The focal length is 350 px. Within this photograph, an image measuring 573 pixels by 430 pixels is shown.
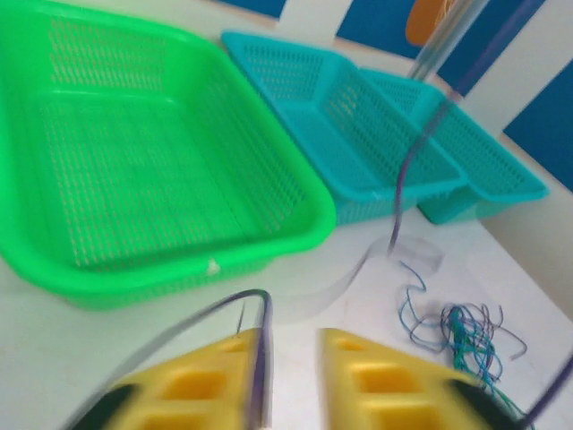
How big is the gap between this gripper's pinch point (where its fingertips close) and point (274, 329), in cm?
25.6

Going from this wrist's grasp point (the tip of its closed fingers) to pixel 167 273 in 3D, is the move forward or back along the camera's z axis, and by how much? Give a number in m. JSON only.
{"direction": "forward", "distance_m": 0.128}

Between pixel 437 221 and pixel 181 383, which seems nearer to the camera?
pixel 181 383

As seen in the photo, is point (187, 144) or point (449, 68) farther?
point (449, 68)

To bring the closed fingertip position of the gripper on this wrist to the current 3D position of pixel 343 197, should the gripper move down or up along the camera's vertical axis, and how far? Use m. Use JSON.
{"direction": "up", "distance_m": 0.052}

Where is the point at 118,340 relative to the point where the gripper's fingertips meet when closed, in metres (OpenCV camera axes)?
(-0.133, 0.064, 0.179)

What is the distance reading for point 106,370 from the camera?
0.841ft

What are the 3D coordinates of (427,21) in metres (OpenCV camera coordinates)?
(0.291, -0.398, 0.722)

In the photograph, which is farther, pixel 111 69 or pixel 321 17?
pixel 321 17

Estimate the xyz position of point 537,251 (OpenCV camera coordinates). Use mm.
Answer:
(471, 69, 655)

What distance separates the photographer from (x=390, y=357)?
0.239ft

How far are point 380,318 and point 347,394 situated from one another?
0.365 meters

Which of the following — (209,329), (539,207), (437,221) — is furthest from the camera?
(539,207)

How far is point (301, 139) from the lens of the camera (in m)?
0.388

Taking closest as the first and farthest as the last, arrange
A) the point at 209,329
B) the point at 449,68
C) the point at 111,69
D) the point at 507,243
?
the point at 209,329 → the point at 111,69 → the point at 507,243 → the point at 449,68

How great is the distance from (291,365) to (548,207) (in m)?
0.592

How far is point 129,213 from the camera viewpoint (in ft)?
1.150

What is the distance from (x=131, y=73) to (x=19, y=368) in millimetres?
373

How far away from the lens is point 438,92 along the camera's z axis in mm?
778

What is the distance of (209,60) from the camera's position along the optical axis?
1.542 ft

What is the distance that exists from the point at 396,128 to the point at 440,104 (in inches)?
11.34

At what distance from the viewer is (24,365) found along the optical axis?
9.41 inches

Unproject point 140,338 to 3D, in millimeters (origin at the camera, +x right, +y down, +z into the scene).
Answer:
(-118, 99, 281)

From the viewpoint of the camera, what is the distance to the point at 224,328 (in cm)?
31.6

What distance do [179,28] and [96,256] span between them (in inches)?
13.01

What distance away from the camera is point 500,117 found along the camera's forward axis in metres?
0.697

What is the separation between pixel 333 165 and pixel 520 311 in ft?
1.179
